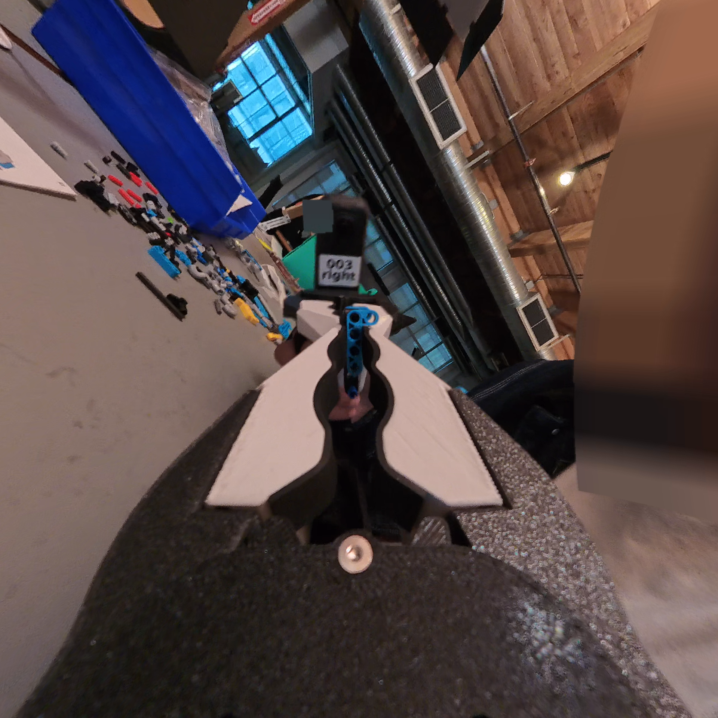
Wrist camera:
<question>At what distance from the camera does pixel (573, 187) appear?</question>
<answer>Around 310.2 cm.</answer>
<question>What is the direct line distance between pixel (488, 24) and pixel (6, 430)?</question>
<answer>approx 84.9 cm</answer>
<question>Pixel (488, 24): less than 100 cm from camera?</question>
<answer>Yes.</answer>
